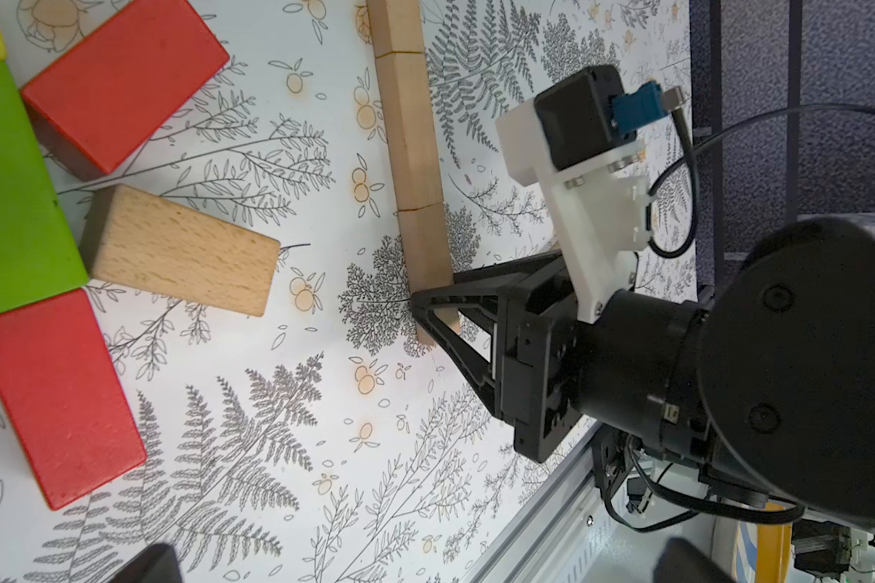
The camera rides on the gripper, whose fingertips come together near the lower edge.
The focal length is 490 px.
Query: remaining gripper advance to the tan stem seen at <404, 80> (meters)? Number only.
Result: 0.208
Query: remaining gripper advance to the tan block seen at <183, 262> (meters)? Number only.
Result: 0.090
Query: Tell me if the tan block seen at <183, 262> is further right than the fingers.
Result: No
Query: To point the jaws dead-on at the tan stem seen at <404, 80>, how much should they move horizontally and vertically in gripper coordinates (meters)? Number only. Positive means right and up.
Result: -0.003, 0.063
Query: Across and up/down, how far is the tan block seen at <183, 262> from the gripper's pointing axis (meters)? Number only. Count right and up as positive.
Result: -0.077, 0.020
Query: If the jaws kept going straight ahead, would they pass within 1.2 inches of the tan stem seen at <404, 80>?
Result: No
